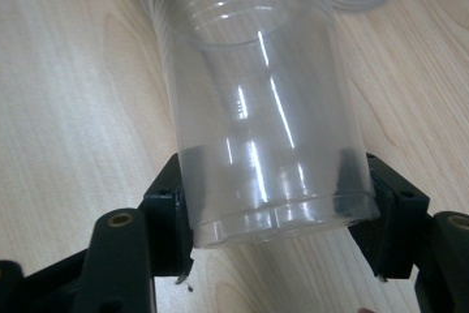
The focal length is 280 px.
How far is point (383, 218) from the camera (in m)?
0.076
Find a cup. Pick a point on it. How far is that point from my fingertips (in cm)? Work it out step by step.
Where the fingertips would meet: at (265, 172), depth ≈ 11.2 cm
Cup: at (276, 183), depth ≈ 6.9 cm
Forward = object depth - fingertip depth = 6.9 - 11.2 = -4.3 cm
Right of the fingertips ≈ -0.1 cm
Down from the fingertips ≈ 0.0 cm
Total distance = √(forward² + right² + down²) = √((-4.3)² + (-0.1)² + 0.0²) = 4.3 cm
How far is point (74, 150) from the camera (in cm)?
16.1
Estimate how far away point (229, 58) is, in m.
0.072
